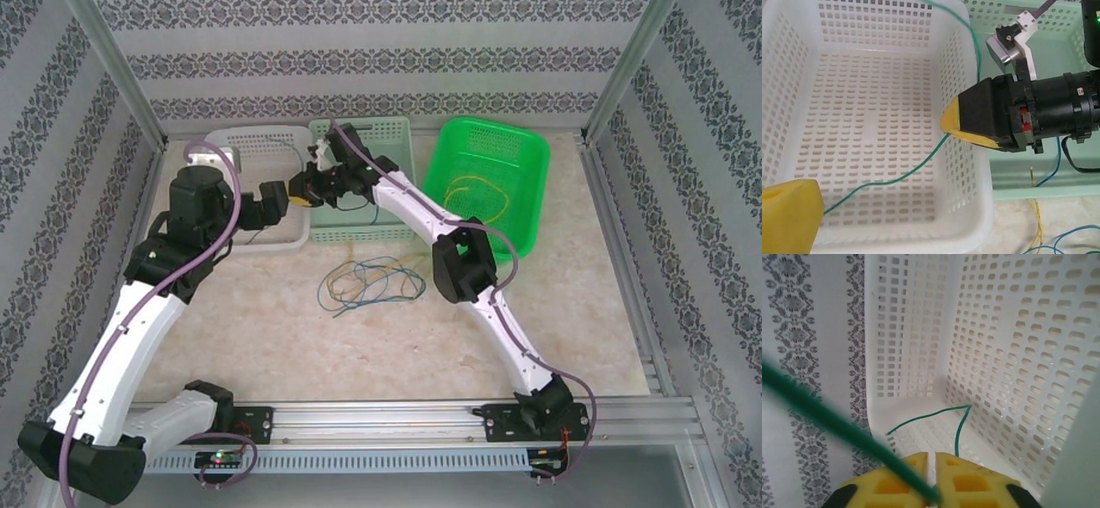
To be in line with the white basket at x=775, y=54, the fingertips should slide 10 inches to the left.
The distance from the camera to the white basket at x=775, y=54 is 15 inches.
